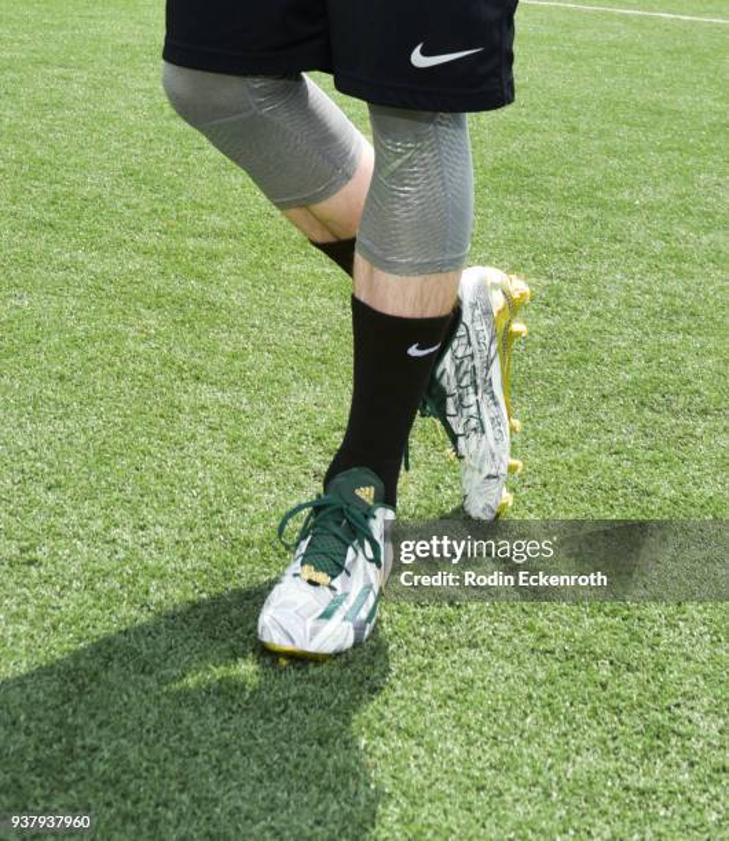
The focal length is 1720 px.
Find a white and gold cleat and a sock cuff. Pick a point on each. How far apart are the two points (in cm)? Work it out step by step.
White and gold cleat: at (480, 388), depth ≈ 200.0 cm
Sock cuff: at (398, 319), depth ≈ 176.9 cm
Offset in the image plane ≈ 12.1 cm
Depth offset = 200.0 - 176.9 = 23.1 cm
Total distance = √(offset in the image plane² + depth offset²) = √(12.1² + 23.1²) = 26.1 cm
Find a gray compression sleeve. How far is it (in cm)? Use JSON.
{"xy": [271, 131], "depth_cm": 181.1}
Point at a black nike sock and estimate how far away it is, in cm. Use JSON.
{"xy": [385, 390], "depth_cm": 181.3}
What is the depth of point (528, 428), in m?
2.28
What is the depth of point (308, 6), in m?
1.69
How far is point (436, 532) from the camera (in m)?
2.01
